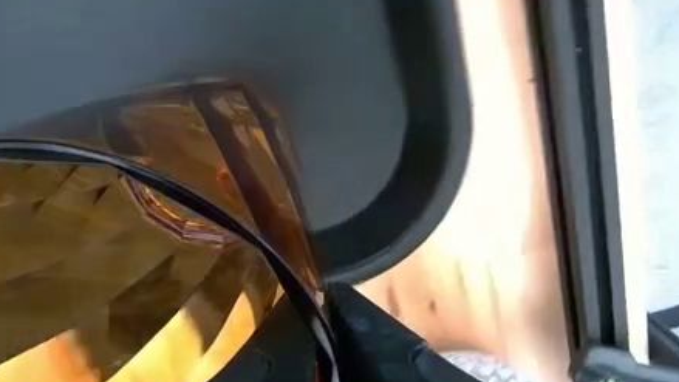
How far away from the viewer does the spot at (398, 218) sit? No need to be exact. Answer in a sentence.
It's roughly 228 millimetres from the lens.
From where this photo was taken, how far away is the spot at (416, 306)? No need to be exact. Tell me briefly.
Somewhere near 255 millimetres.
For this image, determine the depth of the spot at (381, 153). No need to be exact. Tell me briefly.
Maybe 231 millimetres.
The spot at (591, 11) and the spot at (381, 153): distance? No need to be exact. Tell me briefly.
Just about 97 millimetres.
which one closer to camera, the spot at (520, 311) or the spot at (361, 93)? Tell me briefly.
The spot at (361, 93), by the look of it.
